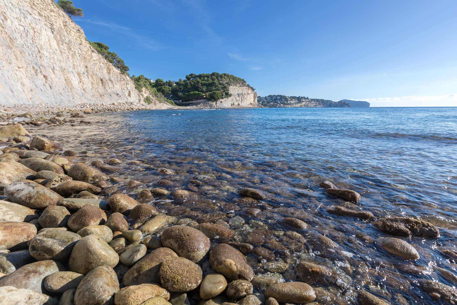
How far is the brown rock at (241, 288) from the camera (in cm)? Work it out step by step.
Edges: (226, 289), (253, 289)
Physical size ~ 35.8 cm
Size in the image = 253 - 226 = 27 px
Focal length ~ 190 px
Distance from the camera = focal length * physical size / size in the image = 190 * 35.8 / 27 = 251.9 cm
